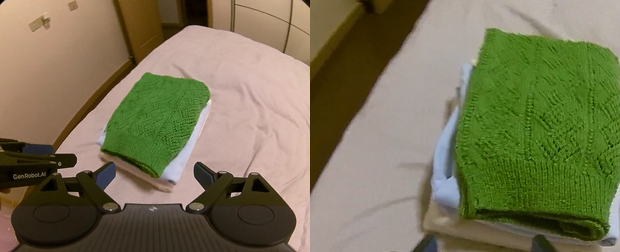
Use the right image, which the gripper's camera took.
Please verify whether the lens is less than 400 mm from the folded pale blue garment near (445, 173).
yep
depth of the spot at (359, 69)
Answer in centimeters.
approx. 135.7 cm
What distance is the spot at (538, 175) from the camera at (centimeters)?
approx. 27.3 cm
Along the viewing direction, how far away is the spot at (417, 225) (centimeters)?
approx. 33.0 cm
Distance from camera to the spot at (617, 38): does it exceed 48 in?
nope
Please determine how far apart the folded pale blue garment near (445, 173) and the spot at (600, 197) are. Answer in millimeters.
approx. 157 mm
